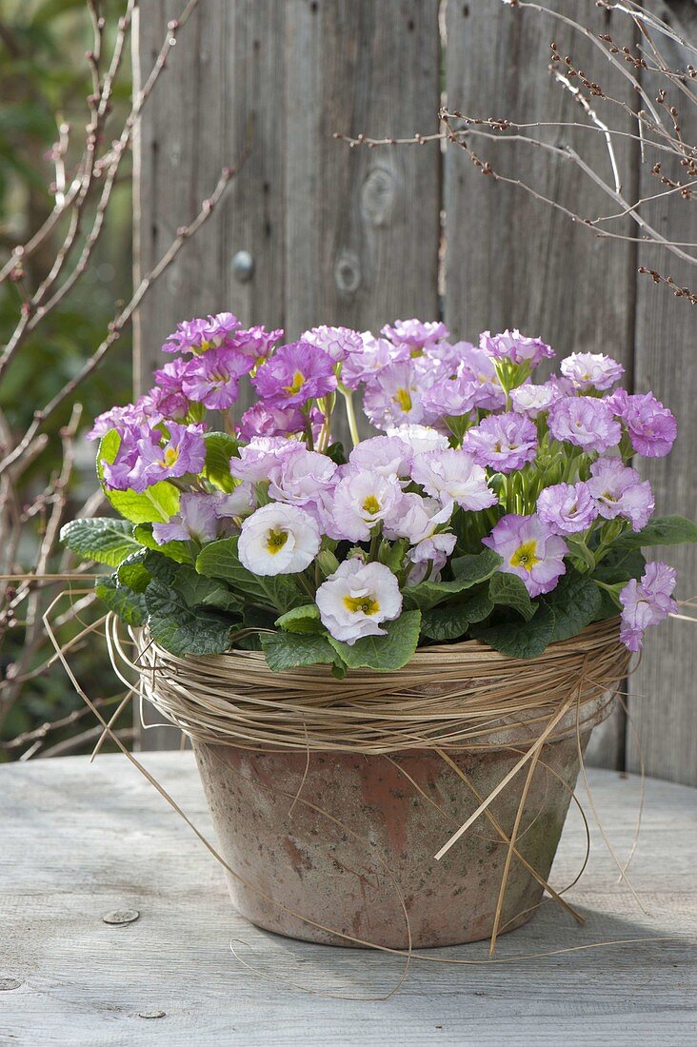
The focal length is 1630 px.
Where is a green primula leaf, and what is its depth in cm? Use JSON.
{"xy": [246, 580], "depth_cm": 69.2}
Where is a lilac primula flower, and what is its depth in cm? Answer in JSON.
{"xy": [155, 457], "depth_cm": 69.1}
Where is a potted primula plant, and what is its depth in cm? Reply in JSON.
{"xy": [383, 606], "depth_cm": 66.2}
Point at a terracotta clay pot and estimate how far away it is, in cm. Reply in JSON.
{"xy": [388, 837], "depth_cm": 70.7}
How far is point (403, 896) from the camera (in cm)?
71.6
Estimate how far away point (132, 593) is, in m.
0.757
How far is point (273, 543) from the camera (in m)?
0.666
